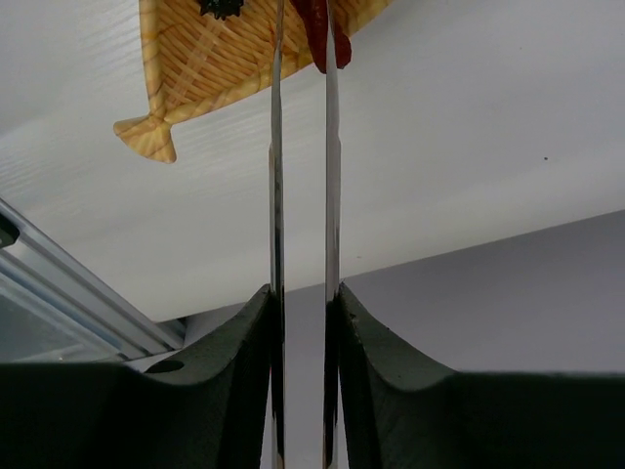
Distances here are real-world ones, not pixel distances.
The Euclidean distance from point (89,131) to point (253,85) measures 12.3 cm.
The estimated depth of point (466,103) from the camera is 24.4 cm.
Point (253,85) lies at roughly 18.8 cm from the camera.
